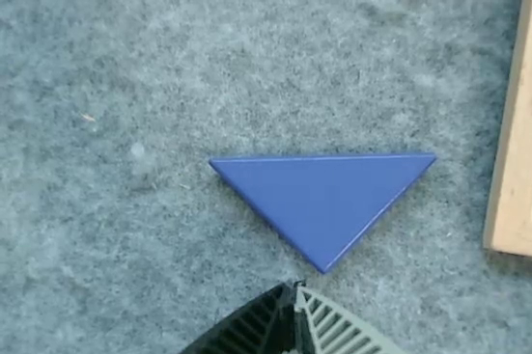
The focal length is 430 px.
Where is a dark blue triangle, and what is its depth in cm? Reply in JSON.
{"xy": [323, 198], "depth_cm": 11.6}
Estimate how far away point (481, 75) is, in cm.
12.6
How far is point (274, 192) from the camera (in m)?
0.118
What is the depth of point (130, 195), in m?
0.130
